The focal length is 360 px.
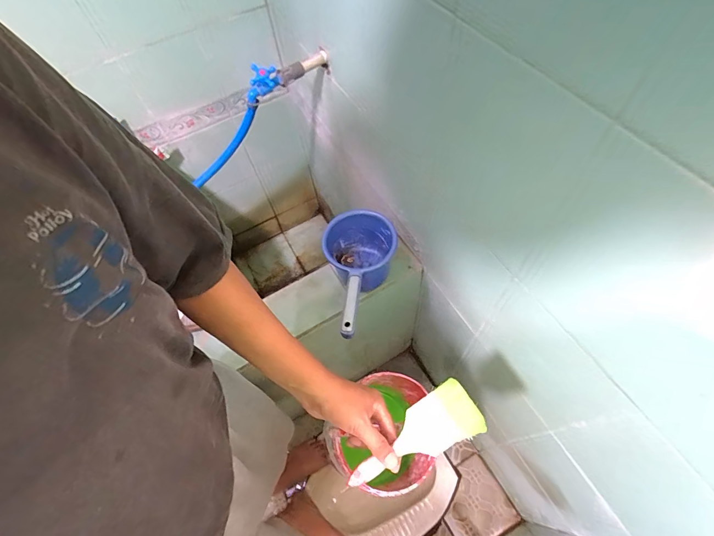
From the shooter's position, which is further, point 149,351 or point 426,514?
point 426,514

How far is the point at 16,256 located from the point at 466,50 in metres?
0.442

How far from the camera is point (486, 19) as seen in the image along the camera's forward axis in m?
0.330

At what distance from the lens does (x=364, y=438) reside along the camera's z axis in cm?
41.9

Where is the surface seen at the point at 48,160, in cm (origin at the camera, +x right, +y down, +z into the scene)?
(-17.9, -6.2, 20.6)

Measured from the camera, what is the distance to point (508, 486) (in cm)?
108.2

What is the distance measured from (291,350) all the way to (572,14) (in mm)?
401

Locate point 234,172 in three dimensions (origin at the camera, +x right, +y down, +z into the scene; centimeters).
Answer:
(-44.9, -34.9, 130.3)

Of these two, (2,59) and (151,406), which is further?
(151,406)

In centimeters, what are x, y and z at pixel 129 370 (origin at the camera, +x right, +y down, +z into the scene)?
(-14.5, 6.5, 22.8)

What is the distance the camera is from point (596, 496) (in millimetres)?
591

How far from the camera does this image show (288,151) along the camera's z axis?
4.082 feet

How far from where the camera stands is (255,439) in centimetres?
56.3

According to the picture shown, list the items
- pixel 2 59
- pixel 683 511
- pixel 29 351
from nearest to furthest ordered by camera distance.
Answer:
pixel 29 351, pixel 2 59, pixel 683 511

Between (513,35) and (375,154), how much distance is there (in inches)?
17.71

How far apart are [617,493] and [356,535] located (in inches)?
31.94

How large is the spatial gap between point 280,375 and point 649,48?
47.8 cm

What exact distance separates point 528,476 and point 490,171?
739 millimetres

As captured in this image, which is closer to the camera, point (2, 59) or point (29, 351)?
point (29, 351)

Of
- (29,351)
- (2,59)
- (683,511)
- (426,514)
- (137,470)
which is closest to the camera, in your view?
(29,351)

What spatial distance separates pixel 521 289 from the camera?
0.502 metres

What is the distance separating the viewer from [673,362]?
0.353 meters

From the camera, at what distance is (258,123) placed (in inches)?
46.51
